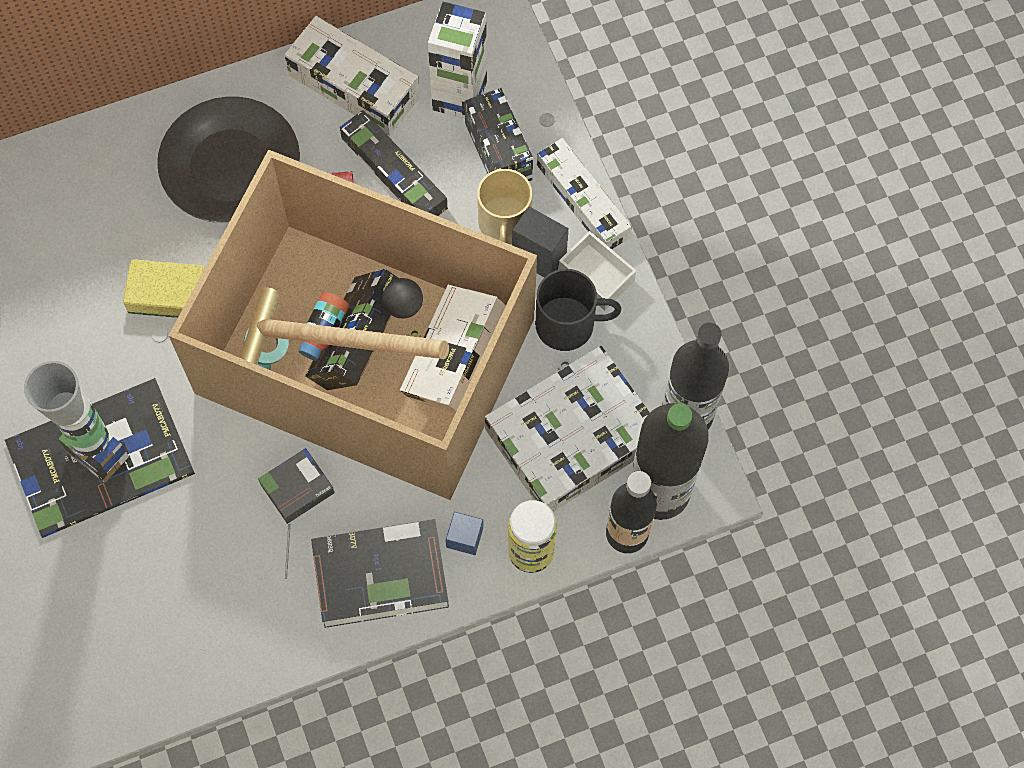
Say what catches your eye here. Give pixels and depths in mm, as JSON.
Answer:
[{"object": "book", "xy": [379, 573], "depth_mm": 2477}, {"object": "jar", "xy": [531, 536], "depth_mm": 2381}]

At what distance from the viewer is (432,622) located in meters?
2.49

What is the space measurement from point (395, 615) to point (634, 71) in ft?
5.34

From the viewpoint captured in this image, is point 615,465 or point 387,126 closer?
point 615,465

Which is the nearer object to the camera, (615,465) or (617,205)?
(615,465)

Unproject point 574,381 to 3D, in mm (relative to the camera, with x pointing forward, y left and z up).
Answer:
(2553, -88, 4)

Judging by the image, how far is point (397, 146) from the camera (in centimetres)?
270.4

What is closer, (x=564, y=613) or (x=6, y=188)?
(x=6, y=188)

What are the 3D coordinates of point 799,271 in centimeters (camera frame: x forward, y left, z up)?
(358.4, -56.5, 22.1)

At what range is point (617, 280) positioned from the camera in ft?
8.75

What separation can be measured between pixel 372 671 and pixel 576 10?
1.44 metres

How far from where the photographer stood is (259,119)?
274.7cm

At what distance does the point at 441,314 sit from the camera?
8.390 ft

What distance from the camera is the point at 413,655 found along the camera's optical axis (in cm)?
330.9

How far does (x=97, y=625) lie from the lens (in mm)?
2485

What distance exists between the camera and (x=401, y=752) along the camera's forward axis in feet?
10.65

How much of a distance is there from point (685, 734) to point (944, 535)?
2.028ft

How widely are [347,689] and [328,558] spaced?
862mm
